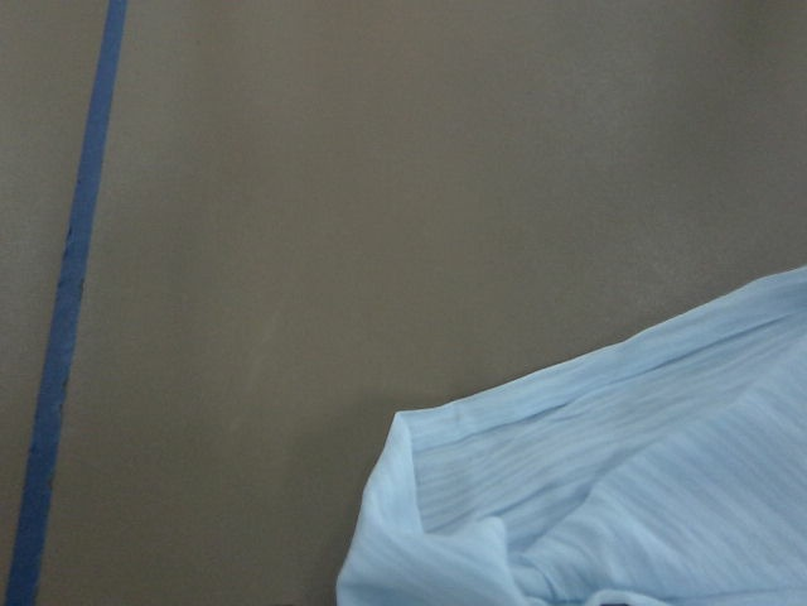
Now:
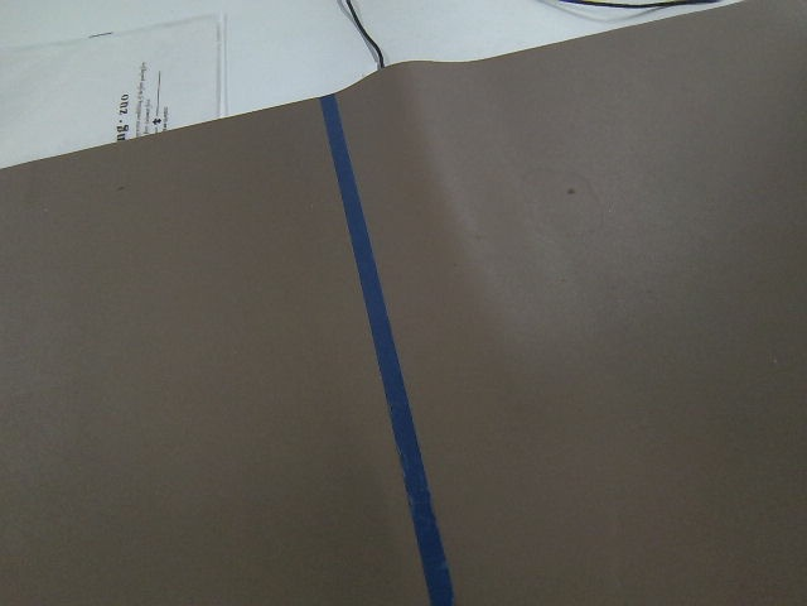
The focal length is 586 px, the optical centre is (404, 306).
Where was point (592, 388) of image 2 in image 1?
[308, 192]
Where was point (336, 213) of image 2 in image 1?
out of view
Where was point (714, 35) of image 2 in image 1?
out of view
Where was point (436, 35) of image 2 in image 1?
out of view
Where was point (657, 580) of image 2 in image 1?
[300, 393]
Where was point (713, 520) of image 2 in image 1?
[385, 342]
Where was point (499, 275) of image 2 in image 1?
[254, 66]
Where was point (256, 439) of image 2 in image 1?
out of view
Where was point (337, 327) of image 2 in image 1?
[59, 98]
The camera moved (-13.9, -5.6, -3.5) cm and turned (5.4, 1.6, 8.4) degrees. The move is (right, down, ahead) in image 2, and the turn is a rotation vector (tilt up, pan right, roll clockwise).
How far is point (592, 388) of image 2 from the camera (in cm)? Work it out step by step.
Same point in image 1: (308, 192)
Lens distortion: small
With the camera's turn undone = (308, 192) rotated by (-5.4, -1.6, -8.4) degrees = (281, 264)
Disparity in x = 281 − 592 = -311 px
Pixels from centre = 281 − 404 = -123 px
Depth = (focal length × move right − pixels from centre × move ahead) ÷ disparity = (586 × (-13.9) − (-123) × (-3.5)) ÷ (-311) = (-8145.4 − 430.5) ÷ (-311) = -8575.9 ÷ (-311) = 27.6 cm
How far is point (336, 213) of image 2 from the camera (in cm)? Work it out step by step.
Same point in image 1: out of view, so can't triangulate
Estimated depth ≈ 33.5 cm
